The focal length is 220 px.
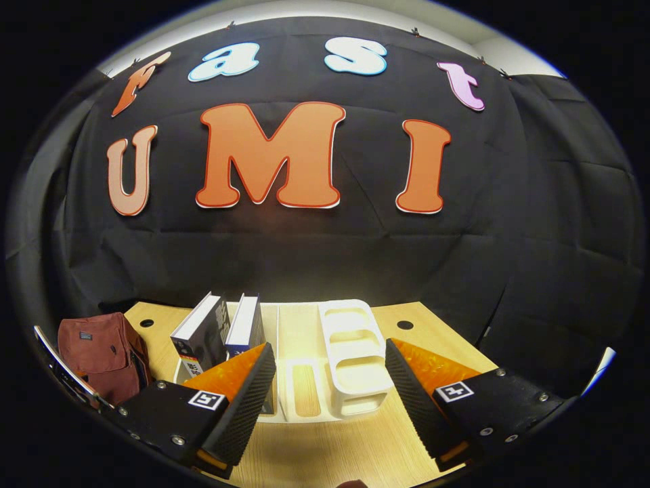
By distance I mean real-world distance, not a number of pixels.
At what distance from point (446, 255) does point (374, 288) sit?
26.8cm

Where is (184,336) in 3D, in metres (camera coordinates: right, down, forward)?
(-0.172, 0.127, 0.205)

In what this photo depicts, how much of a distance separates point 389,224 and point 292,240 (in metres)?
0.260

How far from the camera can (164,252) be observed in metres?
0.514

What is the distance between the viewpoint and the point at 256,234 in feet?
1.754

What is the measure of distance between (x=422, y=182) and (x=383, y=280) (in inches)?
13.68

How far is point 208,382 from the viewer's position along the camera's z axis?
80 millimetres

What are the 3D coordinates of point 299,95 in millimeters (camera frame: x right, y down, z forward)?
(-60, -413, 418)

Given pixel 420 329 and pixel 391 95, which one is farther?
pixel 420 329

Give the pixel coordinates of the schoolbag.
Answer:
(99, 356)

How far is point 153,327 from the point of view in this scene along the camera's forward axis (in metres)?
0.491

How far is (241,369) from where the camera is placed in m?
0.101

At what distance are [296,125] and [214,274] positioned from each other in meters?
0.508

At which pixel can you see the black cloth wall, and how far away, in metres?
(319,257), 0.585 metres

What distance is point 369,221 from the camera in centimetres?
55.0

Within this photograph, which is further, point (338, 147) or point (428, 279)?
point (428, 279)

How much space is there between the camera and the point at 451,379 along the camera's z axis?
7.5cm

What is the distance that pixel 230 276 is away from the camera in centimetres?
58.5

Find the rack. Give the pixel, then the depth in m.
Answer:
(347, 358), 0.286 m

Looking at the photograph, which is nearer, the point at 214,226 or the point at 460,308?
the point at 214,226
